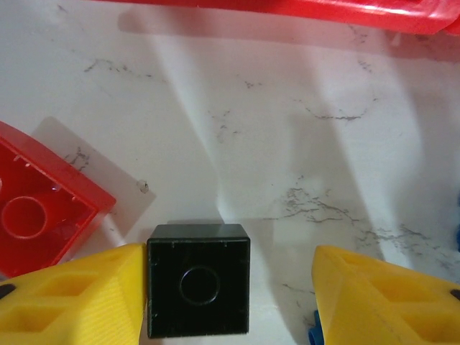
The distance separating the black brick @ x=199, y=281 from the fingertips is 1.4 centimeters.
